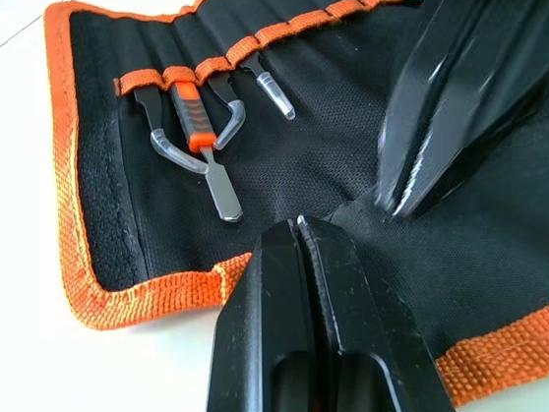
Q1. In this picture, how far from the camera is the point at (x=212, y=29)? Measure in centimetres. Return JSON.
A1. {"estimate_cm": 16.6}

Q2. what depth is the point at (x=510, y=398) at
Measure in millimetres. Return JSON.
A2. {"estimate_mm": 79}

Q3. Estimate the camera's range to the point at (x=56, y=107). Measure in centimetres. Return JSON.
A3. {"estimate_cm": 13.6}

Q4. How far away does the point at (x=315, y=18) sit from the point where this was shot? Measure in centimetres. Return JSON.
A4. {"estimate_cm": 15.4}

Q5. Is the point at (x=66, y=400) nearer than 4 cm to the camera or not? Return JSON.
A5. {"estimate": false}

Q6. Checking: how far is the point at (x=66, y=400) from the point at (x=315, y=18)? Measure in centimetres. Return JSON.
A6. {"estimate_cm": 15.2}

